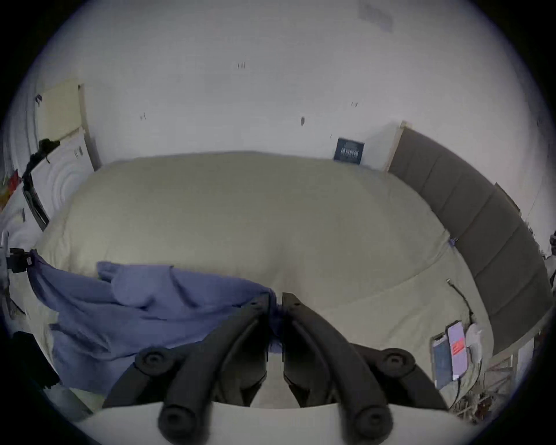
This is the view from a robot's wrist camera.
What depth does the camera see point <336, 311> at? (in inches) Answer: 10.8 inches.
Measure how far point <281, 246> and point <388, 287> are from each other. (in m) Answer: 0.275 metres.
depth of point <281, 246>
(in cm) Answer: 37.9 centimetres.
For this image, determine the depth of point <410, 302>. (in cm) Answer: 27.4 centimetres.
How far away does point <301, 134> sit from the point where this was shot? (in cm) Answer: 82.5 centimetres.
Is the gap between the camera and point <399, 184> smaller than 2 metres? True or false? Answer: True.
